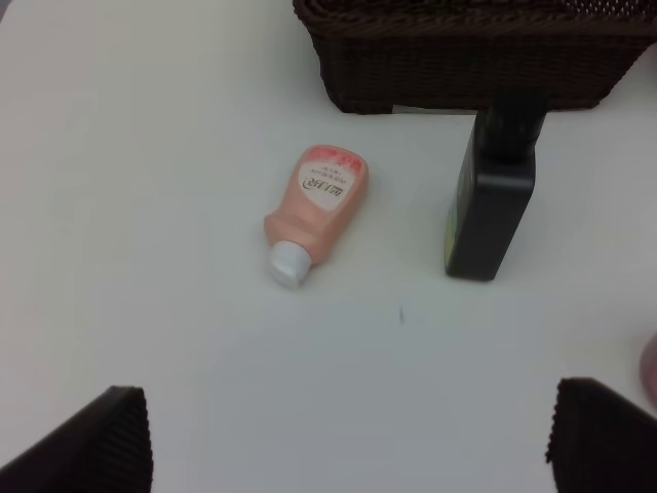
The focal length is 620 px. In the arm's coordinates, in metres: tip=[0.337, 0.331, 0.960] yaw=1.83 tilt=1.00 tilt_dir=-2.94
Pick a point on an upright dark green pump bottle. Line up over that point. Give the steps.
Upright dark green pump bottle: pixel (491, 206)
Where the gripper would land: below the image
Error right in the image ≈ 0.102 m
Error up in the image ≈ 0.177 m
Image right, in the arm's axes = (cos(yaw), sin(yaw)) = (cos(1.83), sin(1.83)) = (-0.256, 0.967)
Image up, in the arm's axes = (-sin(yaw), cos(yaw)) = (-0.967, -0.256)
Move = error right × image right + error up × image up = 0.102 × (-0.256, 0.967) + 0.177 × (-0.967, -0.256) = (-0.197, 0.053) m
Goal = tip + move = (0.337, 0.331) + (-0.197, 0.053) = (0.140, 0.384) m
Distance to move = √((-0.197)² + 0.053²) = 0.204 m
Lined up to begin with (within 0.02 m)? 0.204 ≥ 0.02, so no
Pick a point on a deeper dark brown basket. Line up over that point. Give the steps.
Deeper dark brown basket: pixel (471, 71)
Where the gripper would land: below the image
Error right in the image ≈ 0.124 m
Error up in the image ≈ 0.344 m
Image right, in the arm's axes = (cos(yaw), sin(yaw)) = (cos(1.83), sin(1.83)) = (-0.256, 0.967)
Image up, in the arm's axes = (-sin(yaw), cos(yaw)) = (-0.967, -0.256)
Move = error right × image right + error up × image up = 0.124 × (-0.256, 0.967) + 0.344 × (-0.967, -0.256) = (-0.364, 0.032) m
Goal = tip + move = (0.337, 0.331) + (-0.364, 0.032) = (-0.027, 0.363) m
Distance to move = √((-0.364)² + 0.032²) = 0.365 m
Lined up to begin with (within 0.02 m)? 0.365 ≥ 0.02, so no
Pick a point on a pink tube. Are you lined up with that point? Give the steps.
Pink tube: pixel (317, 211)
Where the gripper would land: below the image
Error right in the image ≈ 0.005 m
Error up in the image ≈ 0.218 m
Image right, in the arm's axes = (cos(yaw), sin(yaw)) = (cos(1.83), sin(1.83)) = (-0.256, 0.967)
Image up, in the arm's axes = (-sin(yaw), cos(yaw)) = (-0.967, -0.256)
Move = error right × image right + error up × image up = 0.005 × (-0.256, 0.967) + 0.218 × (-0.967, -0.256) = (-0.212, -0.051) m
Goal = tip + move = (0.337, 0.331) + (-0.212, -0.051) = (0.125, 0.280) m
Distance to move = √((-0.212)² + (-0.051)²) = 0.218 m
Lined up (within 0.02 m)? 0.218 ≥ 0.02, so no
